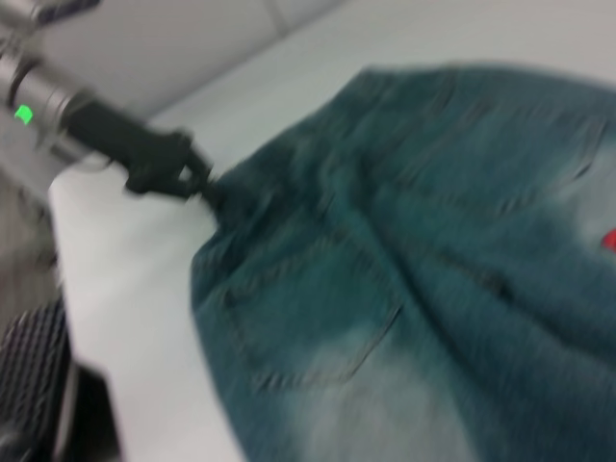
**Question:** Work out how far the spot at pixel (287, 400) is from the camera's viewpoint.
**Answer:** 36 cm

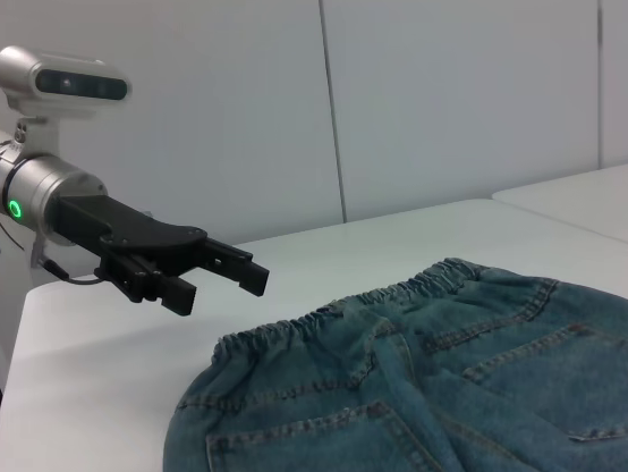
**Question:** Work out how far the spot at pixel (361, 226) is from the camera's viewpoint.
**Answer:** 88 cm

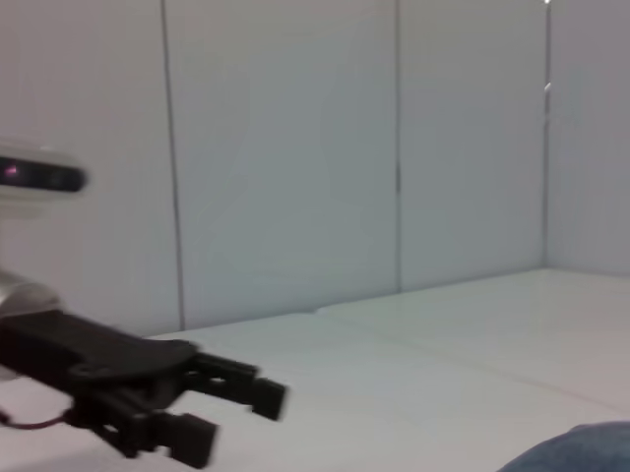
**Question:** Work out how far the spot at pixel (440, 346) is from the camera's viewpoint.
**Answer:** 72 cm

